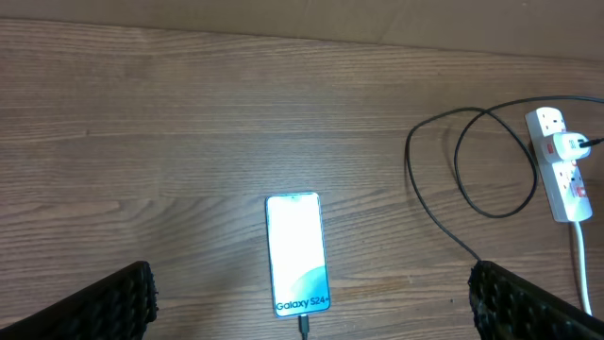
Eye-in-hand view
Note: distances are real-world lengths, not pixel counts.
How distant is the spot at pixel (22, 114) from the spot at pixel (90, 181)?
121 mm
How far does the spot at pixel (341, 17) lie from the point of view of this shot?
466 mm
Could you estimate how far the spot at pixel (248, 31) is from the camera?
475 mm
